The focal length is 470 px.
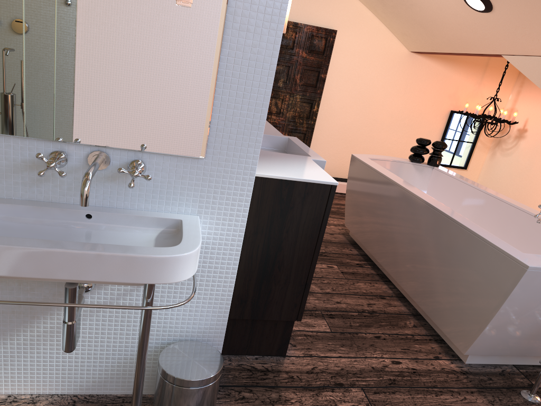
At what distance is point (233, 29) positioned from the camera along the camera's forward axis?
4.30 feet

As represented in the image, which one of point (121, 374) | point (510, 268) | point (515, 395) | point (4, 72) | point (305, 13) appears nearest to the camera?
point (4, 72)

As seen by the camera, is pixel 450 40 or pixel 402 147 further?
pixel 402 147

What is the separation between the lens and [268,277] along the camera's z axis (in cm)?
194

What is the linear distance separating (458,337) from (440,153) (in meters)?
1.94

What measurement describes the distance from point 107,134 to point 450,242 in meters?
1.76

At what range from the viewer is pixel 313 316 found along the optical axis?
2.54 metres

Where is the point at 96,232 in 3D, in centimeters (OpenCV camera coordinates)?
(-51, 3, 138)

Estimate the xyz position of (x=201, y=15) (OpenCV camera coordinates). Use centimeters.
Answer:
(-19, -56, 127)

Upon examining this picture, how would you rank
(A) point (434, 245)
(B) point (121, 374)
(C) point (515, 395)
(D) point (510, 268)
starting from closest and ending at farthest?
(B) point (121, 374)
(D) point (510, 268)
(C) point (515, 395)
(A) point (434, 245)

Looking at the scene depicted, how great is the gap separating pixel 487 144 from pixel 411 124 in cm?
102

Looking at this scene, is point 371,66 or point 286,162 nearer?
point 286,162

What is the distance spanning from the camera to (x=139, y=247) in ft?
3.94

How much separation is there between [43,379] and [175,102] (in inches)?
43.8

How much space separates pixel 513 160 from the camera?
511cm

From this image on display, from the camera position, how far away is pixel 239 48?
1.33m

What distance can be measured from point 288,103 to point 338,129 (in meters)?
0.65

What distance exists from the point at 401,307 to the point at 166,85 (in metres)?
2.05

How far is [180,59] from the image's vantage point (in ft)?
4.26

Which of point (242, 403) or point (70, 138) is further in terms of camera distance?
point (242, 403)

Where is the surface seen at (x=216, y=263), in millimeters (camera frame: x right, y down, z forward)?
(-184, 142, 1591)

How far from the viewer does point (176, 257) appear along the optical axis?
1.19m

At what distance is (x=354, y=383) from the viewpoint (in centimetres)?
207
